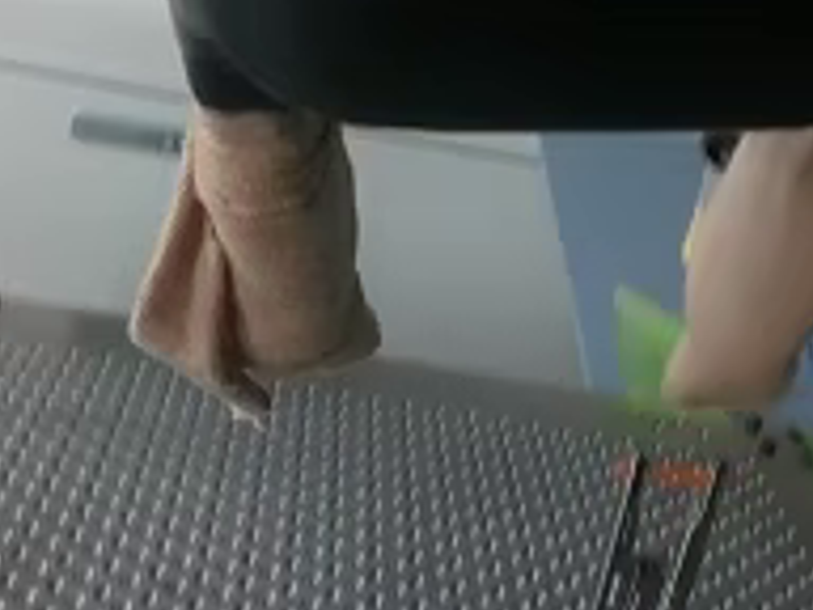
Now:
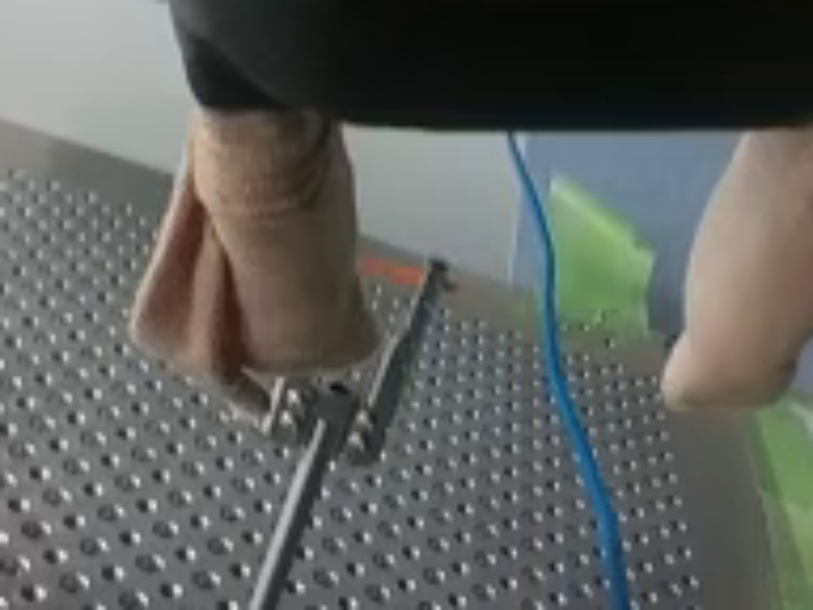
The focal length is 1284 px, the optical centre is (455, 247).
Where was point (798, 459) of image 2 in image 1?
out of view
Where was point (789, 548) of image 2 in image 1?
out of view
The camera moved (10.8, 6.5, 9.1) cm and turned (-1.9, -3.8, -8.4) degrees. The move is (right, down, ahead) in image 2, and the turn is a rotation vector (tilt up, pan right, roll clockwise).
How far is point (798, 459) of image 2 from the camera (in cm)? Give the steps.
Match in image 1: out of view, so can't triangulate
Estimated depth ~ 67.2 cm
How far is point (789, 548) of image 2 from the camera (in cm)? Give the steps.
Match in image 1: out of view, so can't triangulate
Estimated depth ~ 59.0 cm
